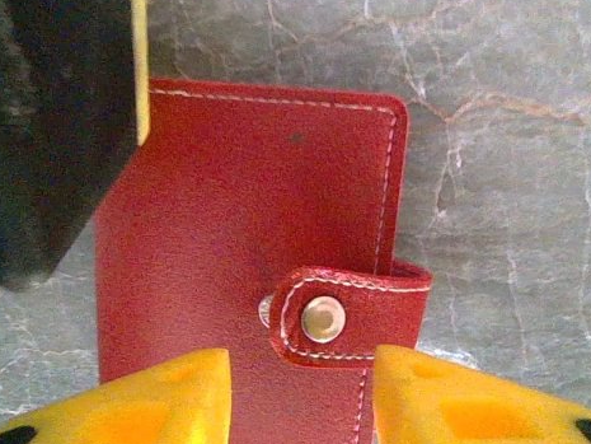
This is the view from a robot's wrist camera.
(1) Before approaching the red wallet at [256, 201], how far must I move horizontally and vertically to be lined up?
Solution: Left by 0.010 m / up by 0.017 m.
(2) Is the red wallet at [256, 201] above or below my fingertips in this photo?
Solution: Above.
